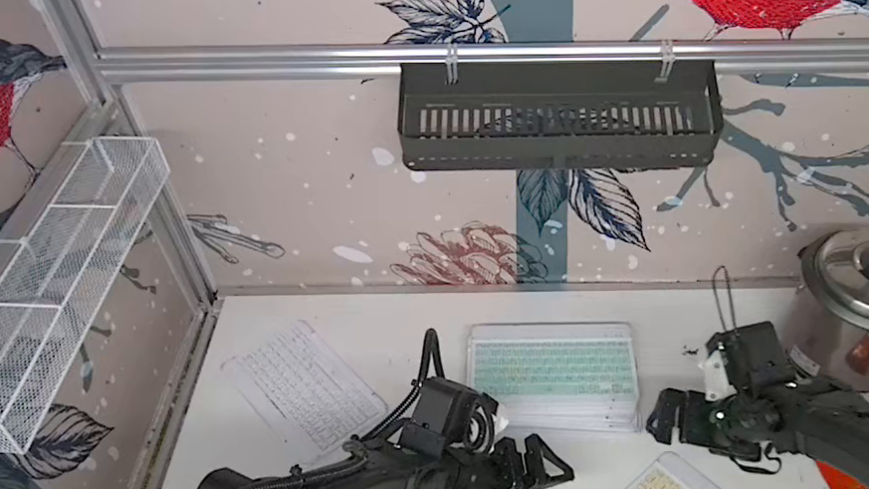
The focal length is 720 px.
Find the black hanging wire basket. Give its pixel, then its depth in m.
(518, 124), 1.067 m
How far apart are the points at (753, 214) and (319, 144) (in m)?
0.690
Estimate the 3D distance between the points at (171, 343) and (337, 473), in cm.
74.5
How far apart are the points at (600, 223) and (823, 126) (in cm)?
35.8
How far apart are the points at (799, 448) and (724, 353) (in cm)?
14.9
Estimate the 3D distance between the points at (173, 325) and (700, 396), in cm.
87.6
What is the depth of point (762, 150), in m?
1.085
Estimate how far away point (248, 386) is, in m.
1.113
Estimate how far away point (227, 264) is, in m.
1.240
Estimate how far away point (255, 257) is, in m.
1.227
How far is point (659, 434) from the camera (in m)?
0.876
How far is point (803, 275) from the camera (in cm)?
101.2
